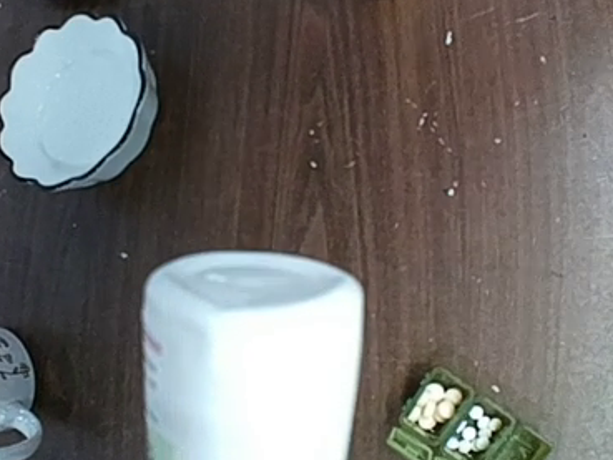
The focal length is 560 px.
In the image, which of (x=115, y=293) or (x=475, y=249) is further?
(x=115, y=293)

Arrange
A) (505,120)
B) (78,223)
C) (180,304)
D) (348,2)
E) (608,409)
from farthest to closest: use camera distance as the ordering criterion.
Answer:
1. (78,223)
2. (348,2)
3. (505,120)
4. (608,409)
5. (180,304)

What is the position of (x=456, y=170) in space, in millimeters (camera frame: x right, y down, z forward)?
(93, -36, 339)

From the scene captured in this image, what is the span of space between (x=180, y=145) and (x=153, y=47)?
8.9 cm

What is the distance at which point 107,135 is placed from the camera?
1.311 feet

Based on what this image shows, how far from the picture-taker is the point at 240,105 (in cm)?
38.4

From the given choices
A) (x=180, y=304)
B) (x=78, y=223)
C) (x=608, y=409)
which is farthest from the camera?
(x=78, y=223)

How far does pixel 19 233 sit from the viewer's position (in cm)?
42.0

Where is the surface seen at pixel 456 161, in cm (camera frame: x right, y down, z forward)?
(9.4, -4.1, 34.0)

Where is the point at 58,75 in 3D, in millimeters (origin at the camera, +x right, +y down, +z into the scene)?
(-201, -126, 413)

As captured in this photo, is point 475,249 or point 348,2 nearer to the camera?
point 475,249

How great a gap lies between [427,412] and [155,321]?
273 mm

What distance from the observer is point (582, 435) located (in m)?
0.297

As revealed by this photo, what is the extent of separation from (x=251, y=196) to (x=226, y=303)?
31.1 cm

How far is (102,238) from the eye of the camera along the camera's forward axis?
0.398 m

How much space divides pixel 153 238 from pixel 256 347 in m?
0.341

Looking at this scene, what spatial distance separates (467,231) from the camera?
1.093 ft

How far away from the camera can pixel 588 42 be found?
32.6 centimetres

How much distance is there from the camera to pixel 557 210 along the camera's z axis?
1.050 ft

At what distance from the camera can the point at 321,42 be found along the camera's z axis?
37.5 centimetres

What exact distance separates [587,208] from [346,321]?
0.299 m

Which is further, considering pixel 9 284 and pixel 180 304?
pixel 9 284

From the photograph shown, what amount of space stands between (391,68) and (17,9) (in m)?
0.369
